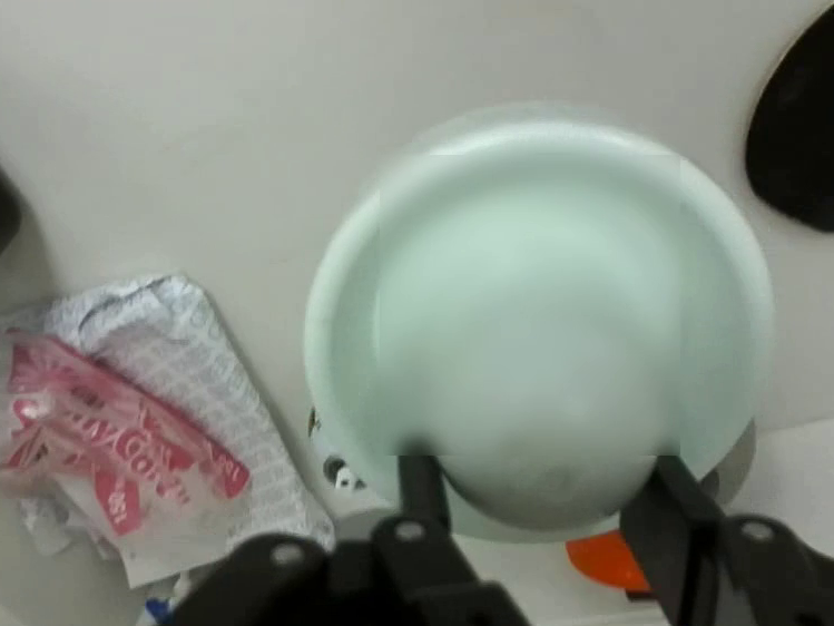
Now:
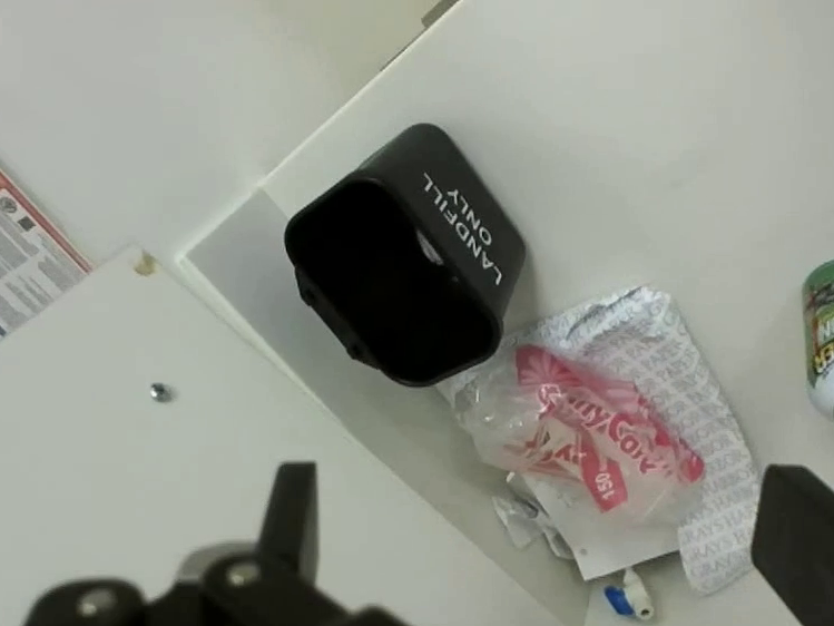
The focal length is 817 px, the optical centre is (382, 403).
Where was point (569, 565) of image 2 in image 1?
[116, 569]
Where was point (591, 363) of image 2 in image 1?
[112, 360]
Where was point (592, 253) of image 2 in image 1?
[108, 228]
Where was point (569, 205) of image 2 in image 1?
[71, 164]
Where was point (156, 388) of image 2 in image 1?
out of view
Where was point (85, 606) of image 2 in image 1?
on the gripper
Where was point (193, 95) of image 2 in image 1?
out of view
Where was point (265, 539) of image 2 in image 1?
on the gripper
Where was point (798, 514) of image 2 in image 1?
on the gripper
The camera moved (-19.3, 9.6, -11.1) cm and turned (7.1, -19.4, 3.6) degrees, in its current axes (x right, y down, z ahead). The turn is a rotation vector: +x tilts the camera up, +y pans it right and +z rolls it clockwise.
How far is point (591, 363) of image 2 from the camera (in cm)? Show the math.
In image 1: (112, 360)
Lens distortion: small
With the camera's turn undone = (112, 360) rotated by (-7.1, 19.4, -3.6) degrees = (399, 470)
Parallax in x = 399 - 591 = -192 px
Pixels from centre = 399 - 382 = 17 px
Depth = (focal length * move right - pixels from centre * move ahead) / parallax = (817 * (-19.3) - 17 * (-11.1)) / (-192) = (-15768.1 - (-188.7)) / (-192) = -15579.4 / (-192) = 81.1 cm
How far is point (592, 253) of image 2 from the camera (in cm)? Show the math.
In image 1: (108, 228)
Lens distortion: small
With the camera's turn undone = (108, 228) rotated by (-7.1, 19.4, -3.6) degrees = (390, 347)
Parallax in x = 390 - 592 = -202 px
Pixels from centre = 390 - 382 = 8 px
Depth = (focal length * move right - pixels from centre * move ahead) / parallax = (817 * (-19.3) - 8 * (-11.1)) / (-202) = (-15768.1 - (-88.8)) / (-202) = -15679.3 / (-202) = 77.6 cm
